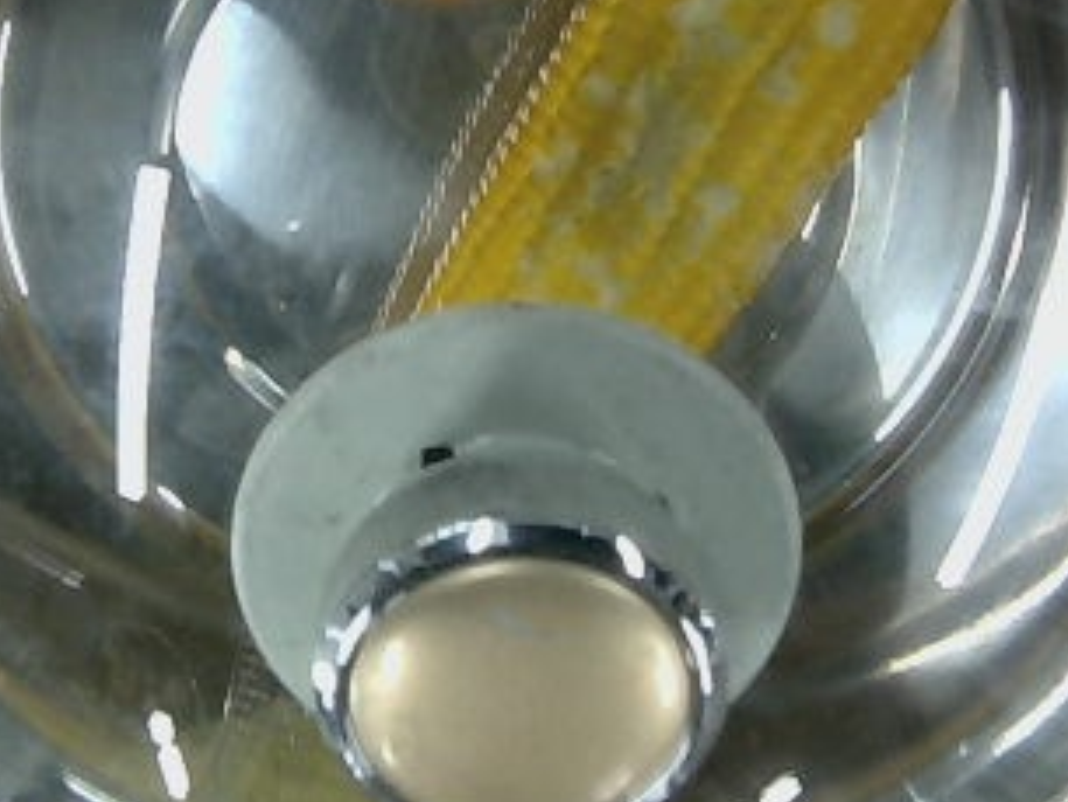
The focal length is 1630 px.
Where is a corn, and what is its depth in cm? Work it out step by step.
Position in the image: (653, 155)
Opposite edges: (577, 4), (827, 178)
Span in the image = sqrt((827 - 577)^2 + (178 - 4)^2) = 305 px
Real span ≈ 4.9 cm
Depth = focal length * real span / span in the image = 1630 * 4.9 / 305 = 26.2 cm
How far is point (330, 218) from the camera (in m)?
0.331
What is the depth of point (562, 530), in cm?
16.7
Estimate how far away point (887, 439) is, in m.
0.326
